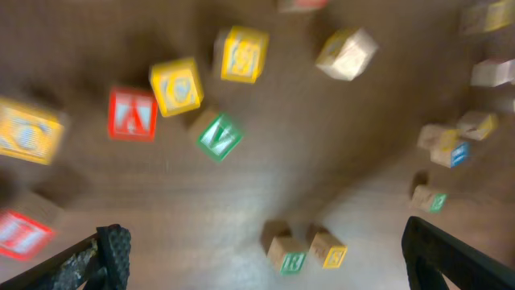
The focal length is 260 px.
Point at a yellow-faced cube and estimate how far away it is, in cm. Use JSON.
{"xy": [174, 75], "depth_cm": 18.4}
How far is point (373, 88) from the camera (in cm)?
30.7
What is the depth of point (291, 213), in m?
0.315
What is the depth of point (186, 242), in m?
0.266
